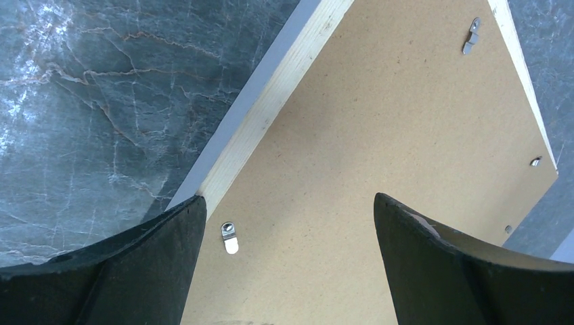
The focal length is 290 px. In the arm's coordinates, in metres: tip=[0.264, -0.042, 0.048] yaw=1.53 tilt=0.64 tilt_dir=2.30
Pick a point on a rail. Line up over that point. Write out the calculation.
Rail: at (271, 112)
Where the gripper would land: (263, 174)
Error right in the picture ~ 0.006 m
Error up in the picture ~ 0.037 m
Picture right, in the arm's axes = (cos(yaw), sin(yaw)) = (cos(1.53), sin(1.53)) = (0.041, 0.999)
Picture up, in the arm's axes = (-sin(yaw), cos(yaw)) = (-0.999, 0.041)
Move = error right * picture right + error up * picture up = 0.006 * (0.041, 0.999) + 0.037 * (-0.999, 0.041) = (-0.037, 0.008) m
Goal = tip + move = (0.264, -0.042) + (-0.037, 0.008) = (0.227, -0.034) m
Distance to move = sqrt((-0.037)**2 + 0.008**2) = 0.038 m
Lined up before the move (within 0.02 m)? 0.038 >= 0.02, so no
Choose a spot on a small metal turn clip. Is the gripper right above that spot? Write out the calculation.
Small metal turn clip: at (230, 237)
Where the gripper would land: (263, 174)
Error right in the picture ~ -0.024 m
Error up in the picture ~ -0.038 m
Picture right, in the arm's axes = (cos(yaw), sin(yaw)) = (cos(1.53), sin(1.53)) = (0.041, 0.999)
Picture up, in the arm's axes = (-sin(yaw), cos(yaw)) = (-0.999, 0.041)
Move = error right * picture right + error up * picture up = -0.024 * (0.041, 0.999) + (-0.038) * (-0.999, 0.041) = (0.037, -0.026) m
Goal = tip + move = (0.264, -0.042) + (0.037, -0.026) = (0.301, -0.068) m
Distance to move = sqrt(0.037**2 + (-0.026)**2) = 0.045 m
Lined up (within 0.02 m)? 0.045 >= 0.02, so no
